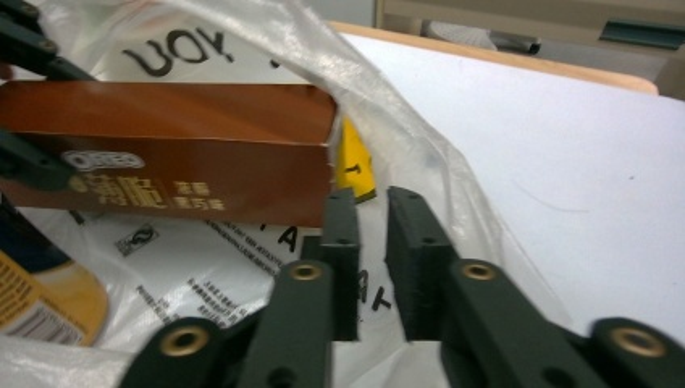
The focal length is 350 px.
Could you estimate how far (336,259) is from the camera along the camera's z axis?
0.076 meters

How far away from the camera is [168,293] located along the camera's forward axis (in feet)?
0.586

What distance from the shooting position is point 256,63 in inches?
8.36

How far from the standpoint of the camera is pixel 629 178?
0.808 feet

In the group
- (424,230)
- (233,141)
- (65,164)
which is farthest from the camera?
(65,164)

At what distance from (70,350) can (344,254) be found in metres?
0.136

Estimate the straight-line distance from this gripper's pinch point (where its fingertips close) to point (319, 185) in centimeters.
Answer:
4.6

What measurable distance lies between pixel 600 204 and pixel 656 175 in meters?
0.062

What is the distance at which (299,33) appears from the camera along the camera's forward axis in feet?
0.597

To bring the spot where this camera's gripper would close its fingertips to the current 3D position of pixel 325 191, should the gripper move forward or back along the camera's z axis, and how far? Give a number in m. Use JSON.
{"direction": "forward", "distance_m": 0.044}

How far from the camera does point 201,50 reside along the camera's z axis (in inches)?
8.23

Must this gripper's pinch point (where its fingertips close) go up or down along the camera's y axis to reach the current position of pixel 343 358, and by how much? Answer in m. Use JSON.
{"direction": "down", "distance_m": 0.065}

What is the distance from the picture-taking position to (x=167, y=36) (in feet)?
0.666

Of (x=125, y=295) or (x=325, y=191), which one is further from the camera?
(x=125, y=295)

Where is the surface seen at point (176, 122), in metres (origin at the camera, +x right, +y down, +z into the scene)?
(-0.073, -0.032, 0.155)

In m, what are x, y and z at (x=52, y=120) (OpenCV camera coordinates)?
(-0.134, -0.034, 0.161)

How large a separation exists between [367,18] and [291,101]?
1490mm

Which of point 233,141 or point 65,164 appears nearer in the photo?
point 233,141

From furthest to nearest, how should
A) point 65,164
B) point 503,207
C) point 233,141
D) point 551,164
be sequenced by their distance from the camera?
1. point 551,164
2. point 503,207
3. point 65,164
4. point 233,141

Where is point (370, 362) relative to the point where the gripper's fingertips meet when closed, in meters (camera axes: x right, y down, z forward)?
(0.004, 0.066, 0.038)

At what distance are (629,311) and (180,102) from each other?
242mm

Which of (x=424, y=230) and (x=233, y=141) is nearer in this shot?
(x=424, y=230)

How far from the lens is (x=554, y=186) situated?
9.46 inches

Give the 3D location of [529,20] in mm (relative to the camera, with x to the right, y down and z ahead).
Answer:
(660, -612, 1230)

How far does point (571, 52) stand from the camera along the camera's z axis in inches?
70.60

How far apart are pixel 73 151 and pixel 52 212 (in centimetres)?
8.3

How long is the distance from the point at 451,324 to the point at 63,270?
16.0cm
